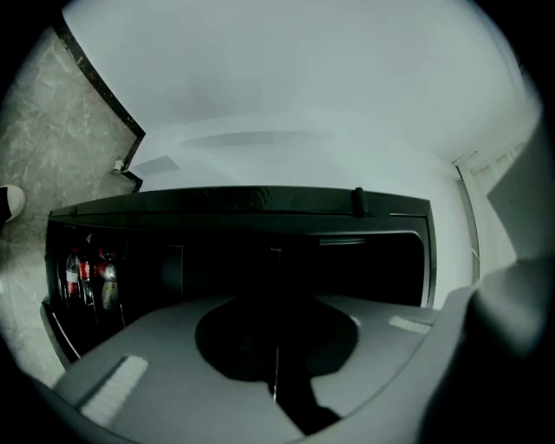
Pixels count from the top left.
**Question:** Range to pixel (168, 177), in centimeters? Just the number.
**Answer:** 54.1

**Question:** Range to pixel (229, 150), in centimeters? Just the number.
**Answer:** 56.1

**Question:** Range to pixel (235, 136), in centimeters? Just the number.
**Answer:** 56.5

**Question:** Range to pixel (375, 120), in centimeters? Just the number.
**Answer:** 53.8

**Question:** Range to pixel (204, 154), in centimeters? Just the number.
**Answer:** 55.8

